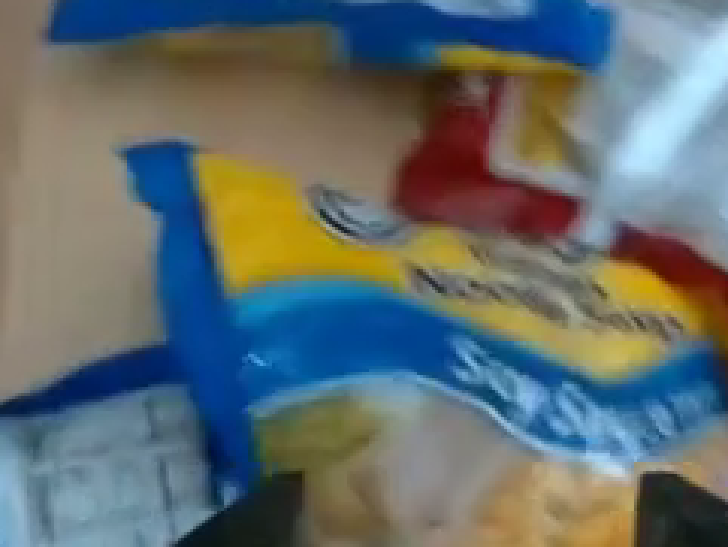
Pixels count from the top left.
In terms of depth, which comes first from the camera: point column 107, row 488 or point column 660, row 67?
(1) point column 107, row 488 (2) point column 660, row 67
(1)
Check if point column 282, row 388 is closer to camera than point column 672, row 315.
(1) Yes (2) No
(1)
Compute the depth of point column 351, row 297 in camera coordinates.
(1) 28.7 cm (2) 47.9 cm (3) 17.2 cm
(3)
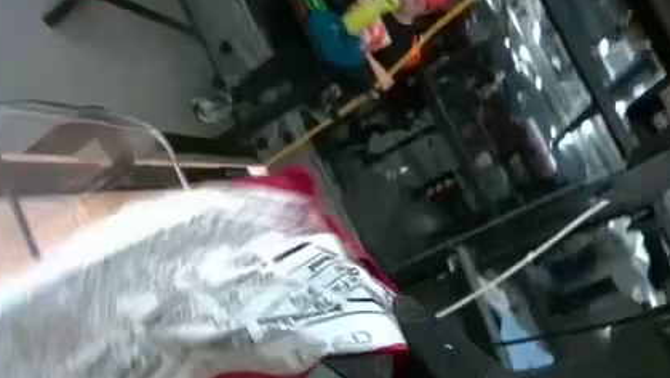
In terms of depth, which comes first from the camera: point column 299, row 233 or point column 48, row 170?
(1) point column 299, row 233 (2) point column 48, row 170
(1)
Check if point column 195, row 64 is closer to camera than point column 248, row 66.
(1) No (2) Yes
(2)
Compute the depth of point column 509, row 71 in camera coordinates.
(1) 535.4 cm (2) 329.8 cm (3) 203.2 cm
(2)
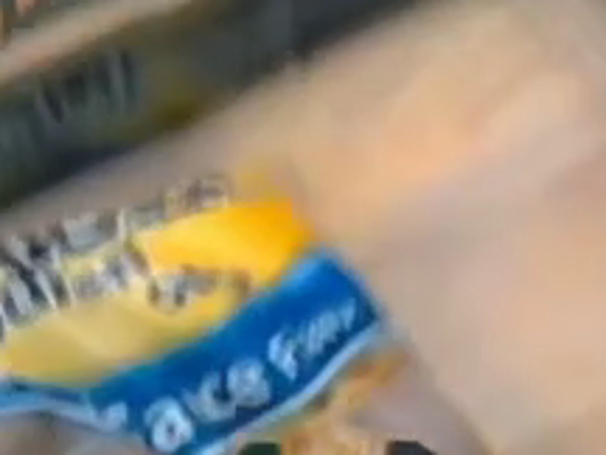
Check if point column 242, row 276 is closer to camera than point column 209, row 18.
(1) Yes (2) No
(1)
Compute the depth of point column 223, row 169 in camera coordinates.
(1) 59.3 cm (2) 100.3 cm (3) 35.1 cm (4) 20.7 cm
(4)
